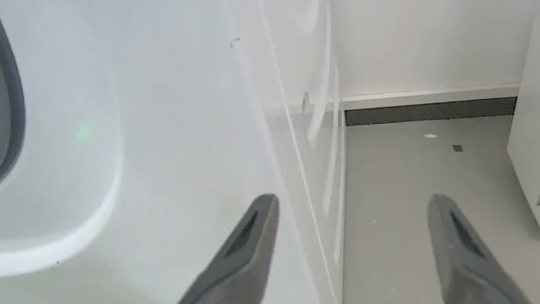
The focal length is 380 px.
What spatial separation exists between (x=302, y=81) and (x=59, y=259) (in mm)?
258

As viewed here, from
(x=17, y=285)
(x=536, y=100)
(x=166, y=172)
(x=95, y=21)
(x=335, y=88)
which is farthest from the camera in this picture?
(x=335, y=88)

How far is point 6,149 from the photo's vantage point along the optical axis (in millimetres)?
300

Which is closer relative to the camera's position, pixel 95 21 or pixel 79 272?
pixel 95 21

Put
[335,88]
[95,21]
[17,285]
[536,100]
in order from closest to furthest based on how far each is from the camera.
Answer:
[95,21]
[17,285]
[536,100]
[335,88]

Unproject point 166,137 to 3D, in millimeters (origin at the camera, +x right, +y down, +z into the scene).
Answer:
(-58, -8, 238)

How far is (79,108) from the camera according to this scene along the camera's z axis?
263mm

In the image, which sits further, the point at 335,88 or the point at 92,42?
the point at 335,88

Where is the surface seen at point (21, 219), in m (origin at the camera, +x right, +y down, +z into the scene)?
(-0.207, 0.059, 0.357)

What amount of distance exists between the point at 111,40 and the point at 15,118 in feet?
0.41

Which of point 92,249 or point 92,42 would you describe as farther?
point 92,249

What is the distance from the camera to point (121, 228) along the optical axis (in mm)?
304

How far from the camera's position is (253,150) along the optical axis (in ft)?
0.77

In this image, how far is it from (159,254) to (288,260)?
0.10 m

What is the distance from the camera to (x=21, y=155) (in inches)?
11.95

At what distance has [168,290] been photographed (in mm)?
361

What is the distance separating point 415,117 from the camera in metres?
0.79

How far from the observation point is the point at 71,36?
230 millimetres

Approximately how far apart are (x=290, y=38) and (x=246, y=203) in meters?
0.14

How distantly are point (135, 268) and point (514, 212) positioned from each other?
1.789 feet

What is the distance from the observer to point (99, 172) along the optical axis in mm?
298

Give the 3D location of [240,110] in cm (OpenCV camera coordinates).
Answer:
(-1.5, -2.3, 21.6)

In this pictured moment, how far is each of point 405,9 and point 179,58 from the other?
22.92 inches
